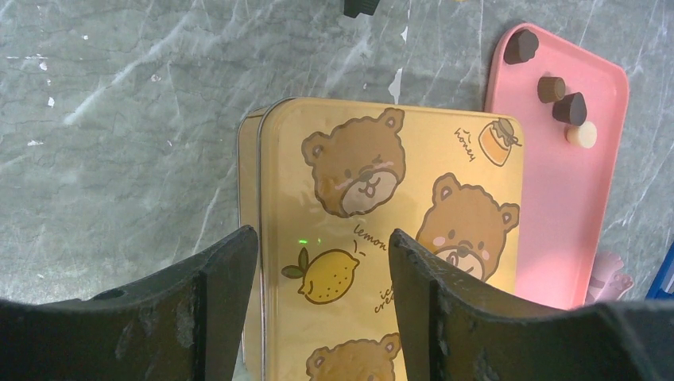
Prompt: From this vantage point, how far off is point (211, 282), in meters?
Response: ~0.095 m

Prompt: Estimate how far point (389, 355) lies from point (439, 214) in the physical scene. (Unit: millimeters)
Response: ~89 mm

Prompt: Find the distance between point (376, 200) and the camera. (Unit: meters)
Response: ~0.182 m

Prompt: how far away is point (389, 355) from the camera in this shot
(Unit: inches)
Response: ~8.0 in

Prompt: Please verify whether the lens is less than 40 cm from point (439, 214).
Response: Yes

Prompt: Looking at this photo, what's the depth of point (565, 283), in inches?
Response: ~15.8 in

